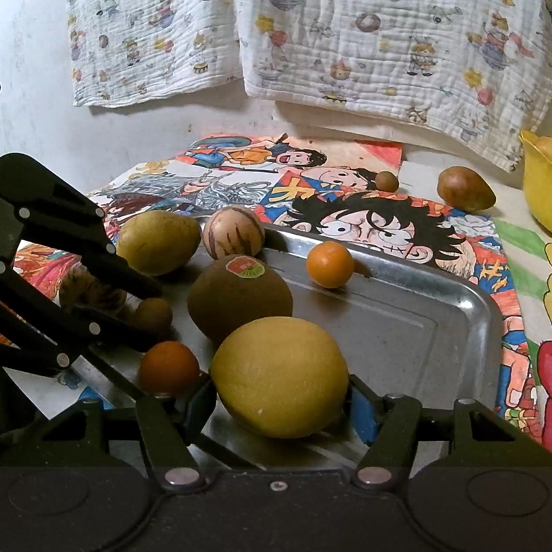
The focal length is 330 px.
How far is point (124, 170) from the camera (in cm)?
73.1
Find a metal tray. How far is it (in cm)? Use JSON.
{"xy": [428, 324], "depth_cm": 20.7}
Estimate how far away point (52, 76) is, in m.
0.587
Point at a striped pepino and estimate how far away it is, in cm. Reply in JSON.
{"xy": [233, 231], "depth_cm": 24.7}
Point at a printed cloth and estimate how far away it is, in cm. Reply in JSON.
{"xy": [319, 57], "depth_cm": 37.9}
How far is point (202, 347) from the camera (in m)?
0.207
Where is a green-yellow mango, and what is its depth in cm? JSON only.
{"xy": [156, 241], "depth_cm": 23.6}
